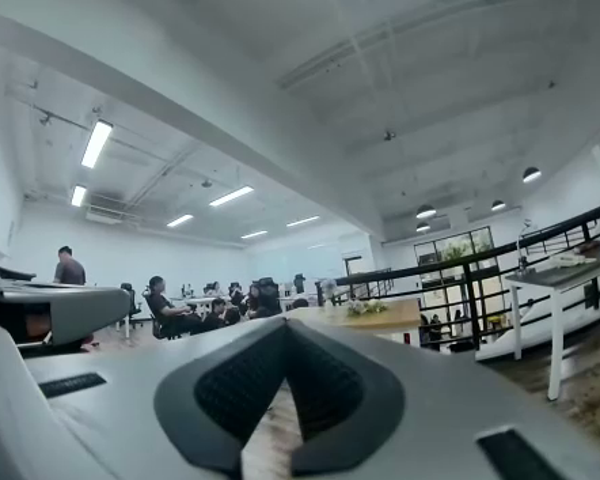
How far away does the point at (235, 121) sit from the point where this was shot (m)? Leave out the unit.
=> 1.42
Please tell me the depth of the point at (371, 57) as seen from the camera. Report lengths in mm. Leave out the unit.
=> 1952
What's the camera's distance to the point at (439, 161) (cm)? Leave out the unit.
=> 471
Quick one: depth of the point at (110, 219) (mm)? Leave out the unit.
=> 4241
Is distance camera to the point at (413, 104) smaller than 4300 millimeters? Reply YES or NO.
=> YES
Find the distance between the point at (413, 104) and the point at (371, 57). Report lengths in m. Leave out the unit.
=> 1.34
